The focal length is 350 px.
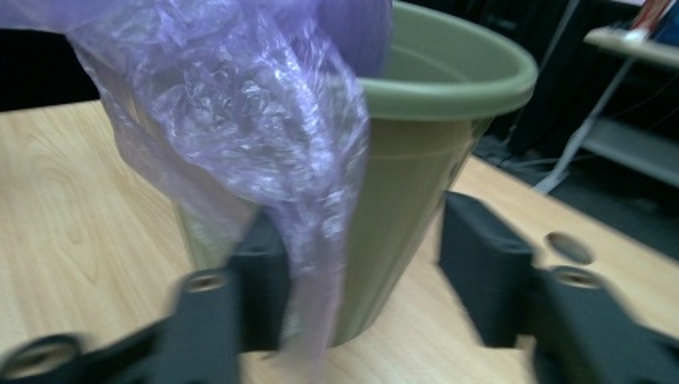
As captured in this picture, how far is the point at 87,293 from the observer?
24.9 cm

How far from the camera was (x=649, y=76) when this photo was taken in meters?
1.514

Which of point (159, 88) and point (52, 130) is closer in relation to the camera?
point (159, 88)

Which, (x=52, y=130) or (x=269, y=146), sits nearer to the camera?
(x=269, y=146)

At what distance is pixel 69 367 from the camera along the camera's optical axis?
0.050 meters

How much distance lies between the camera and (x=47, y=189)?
0.327 metres

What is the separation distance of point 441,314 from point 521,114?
207.2 centimetres

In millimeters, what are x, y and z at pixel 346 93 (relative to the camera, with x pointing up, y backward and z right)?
(24, -83, 2)

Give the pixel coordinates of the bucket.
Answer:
(457, 79)

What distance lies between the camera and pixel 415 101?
0.360 feet

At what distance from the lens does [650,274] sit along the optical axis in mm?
366

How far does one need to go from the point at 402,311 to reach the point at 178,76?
0.817 ft

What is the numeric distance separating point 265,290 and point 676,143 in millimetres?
2121

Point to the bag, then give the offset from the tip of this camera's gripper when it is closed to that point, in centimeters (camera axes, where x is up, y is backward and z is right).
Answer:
(241, 120), offset (2.5, 3.0, -3.2)

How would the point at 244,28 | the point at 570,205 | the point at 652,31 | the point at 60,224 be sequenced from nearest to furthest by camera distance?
the point at 244,28 < the point at 60,224 < the point at 652,31 < the point at 570,205

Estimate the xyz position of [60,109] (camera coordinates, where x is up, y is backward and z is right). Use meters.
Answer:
(0.108, -0.444, -0.358)

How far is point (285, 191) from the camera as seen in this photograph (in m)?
0.082

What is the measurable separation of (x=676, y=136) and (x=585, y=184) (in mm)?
411

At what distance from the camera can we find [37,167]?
0.349m
